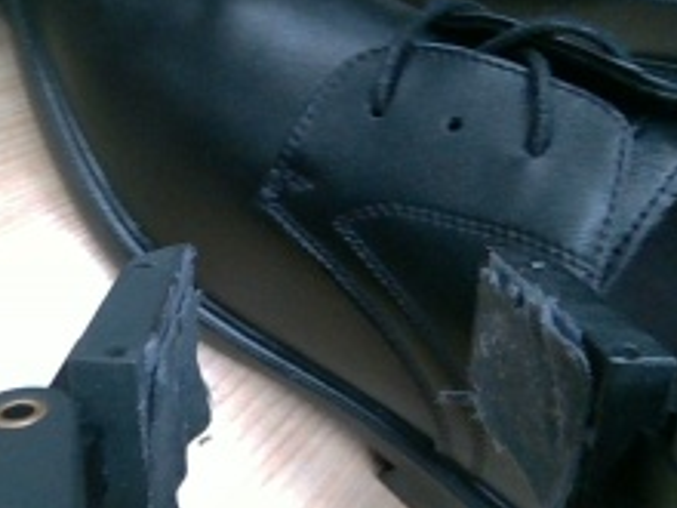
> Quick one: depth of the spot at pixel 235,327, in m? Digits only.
0.180
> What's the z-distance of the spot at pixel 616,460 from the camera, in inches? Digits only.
3.1
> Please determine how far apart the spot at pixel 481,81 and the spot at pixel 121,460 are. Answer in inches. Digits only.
4.2
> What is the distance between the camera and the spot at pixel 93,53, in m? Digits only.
0.180
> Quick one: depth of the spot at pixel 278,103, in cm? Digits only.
15.7
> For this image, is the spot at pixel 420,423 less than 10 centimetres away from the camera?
no
